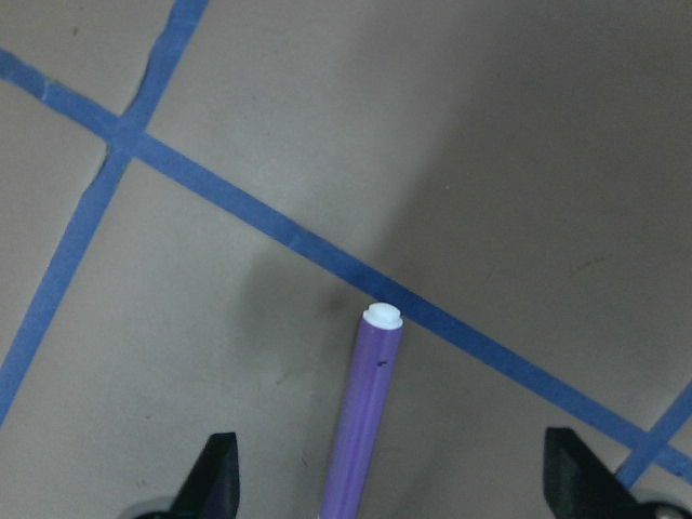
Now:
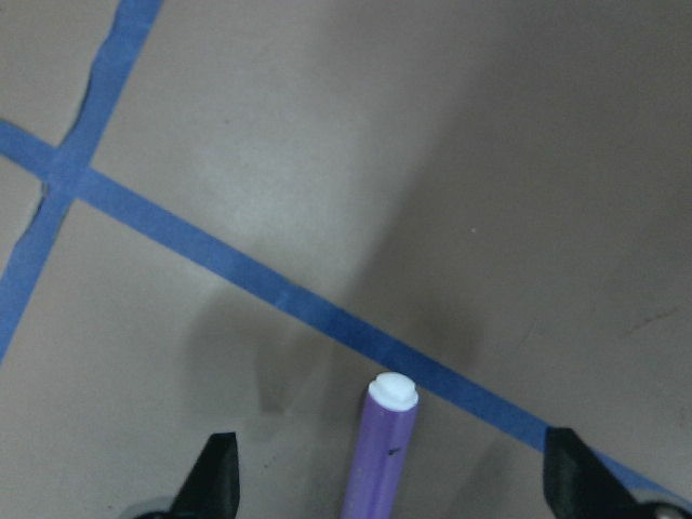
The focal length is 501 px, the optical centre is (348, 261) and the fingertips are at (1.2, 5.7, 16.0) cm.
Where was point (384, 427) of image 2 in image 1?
[375, 343]
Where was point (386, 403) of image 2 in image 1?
[377, 324]
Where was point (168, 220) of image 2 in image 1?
[205, 175]
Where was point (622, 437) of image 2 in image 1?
[569, 360]
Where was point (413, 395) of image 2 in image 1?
[399, 319]
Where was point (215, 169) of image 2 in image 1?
[244, 135]
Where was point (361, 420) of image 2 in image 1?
[356, 341]
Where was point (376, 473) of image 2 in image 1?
[368, 382]
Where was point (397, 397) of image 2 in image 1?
[385, 319]
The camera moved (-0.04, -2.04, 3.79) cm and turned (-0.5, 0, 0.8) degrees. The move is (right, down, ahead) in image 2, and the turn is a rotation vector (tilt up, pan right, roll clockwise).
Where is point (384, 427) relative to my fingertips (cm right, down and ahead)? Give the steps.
In image 1: (375, 343)
Lens distortion: small
Without the rotation = (375, 343) rotated by (0.5, 0, -0.8) degrees = (376, 338)
Disparity in y = 338 − 427 = -89 px
Pixels from centre = 338 − 261 = 77 px
Depth = (focal length × move down − pixels from centre × move ahead) ÷ disparity = (501 × (-2.04) − 77 × 3.79) ÷ (-89) = (-1022.04 − 291.83) ÷ (-89) = -1313.87 ÷ (-89) = 14.8 cm
Right of the camera = (x − centre x) × depth ÷ focal length = (384 − 348) × 14.8 ÷ 501 = 1.1 cm
Down from the camera = (y − centre y) × depth ÷ focal length = (427 − 261) × 14.8 ÷ 501 = 4.9 cm
Offset = (right, down, depth) − fingertips = (1.1, 4.9, 14.8) − (1.2, 5.7, 16.0) = (-0.1, -0.8, -1.2) cm
Is that point where the fingertips would close? maybe
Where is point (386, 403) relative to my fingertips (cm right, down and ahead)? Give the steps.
In image 1: (377, 324)
Lens distortion: small
Without the rotation = (377, 324) rotated by (0.5, 0, -0.8) degrees = (378, 319)
Disparity in y = 319 − 403 = -84 px
Pixels from centre = 319 − 261 = 58 px
Depth = (focal length × move down − pixels from centre × move ahead) ÷ disparity = (501 × (-2.04) − 58 × 3.79) ÷ (-84) = (-1022.04 − 219.82) ÷ (-84) = -1241.86 ÷ (-84) = 14.8 cm
Right of the camera = (x − centre x) × depth ÷ focal length = (386 − 348) × 14.8 ÷ 501 = 1.1 cm
Down from the camera = (y − centre y) × depth ÷ focal length = (403 − 261) × 14.8 ÷ 501 = 4.2 cm
Offset = (right, down, depth) − fingertips = (1.1, 4.2, 14.8) − (1.2, 5.7, 16.0) = (-0.1, -1.5, -1.2) cm
Is that point where the fingertips would close? maybe
